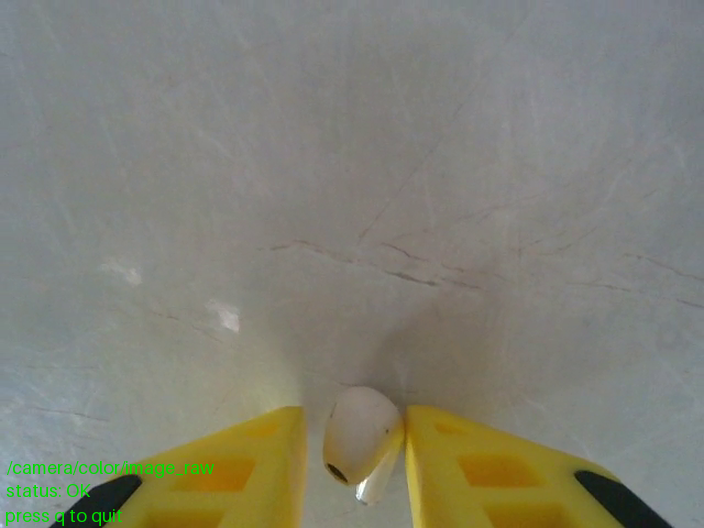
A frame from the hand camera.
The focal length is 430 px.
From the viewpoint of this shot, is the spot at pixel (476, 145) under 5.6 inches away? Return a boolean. True
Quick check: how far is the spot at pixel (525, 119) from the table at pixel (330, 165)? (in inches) 1.3
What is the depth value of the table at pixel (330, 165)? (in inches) 3.0
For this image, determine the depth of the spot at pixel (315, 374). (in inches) 3.6
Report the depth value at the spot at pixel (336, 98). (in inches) 2.8
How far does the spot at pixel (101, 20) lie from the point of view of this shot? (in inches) 2.7
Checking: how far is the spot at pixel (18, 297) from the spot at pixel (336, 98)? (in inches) 3.0
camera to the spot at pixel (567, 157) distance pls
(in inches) 2.9
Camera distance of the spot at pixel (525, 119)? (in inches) 2.8
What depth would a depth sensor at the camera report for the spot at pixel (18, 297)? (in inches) 3.5
